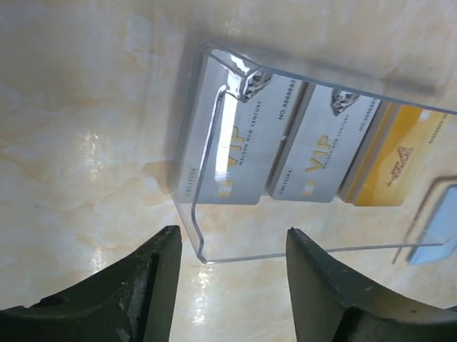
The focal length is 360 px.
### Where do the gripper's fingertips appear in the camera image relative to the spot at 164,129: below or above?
Below.

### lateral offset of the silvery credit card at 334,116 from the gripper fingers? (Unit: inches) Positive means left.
-2.7

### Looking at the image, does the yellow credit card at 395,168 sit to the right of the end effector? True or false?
True.

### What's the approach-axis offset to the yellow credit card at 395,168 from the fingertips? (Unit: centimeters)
10.1

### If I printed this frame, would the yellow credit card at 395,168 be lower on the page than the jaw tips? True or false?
False.

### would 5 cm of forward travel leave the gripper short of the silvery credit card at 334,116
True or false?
True.

